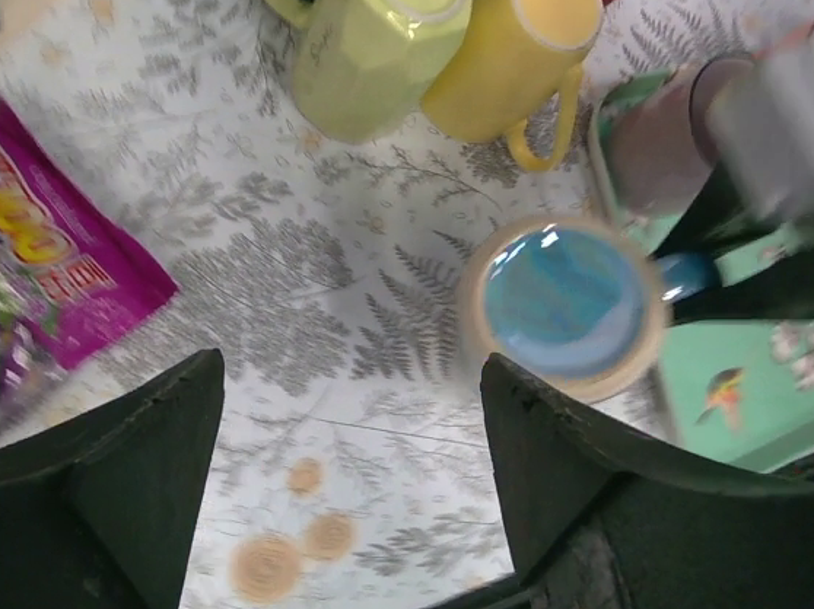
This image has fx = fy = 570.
Which direction should the gripper move sideways to line up with the yellow mug at (537, 13)? -> right
Is it true that advancing the gripper 100 millimetres would make its fingertips overshoot the yellow mug at (537, 13)? Answer yes or no. -> no
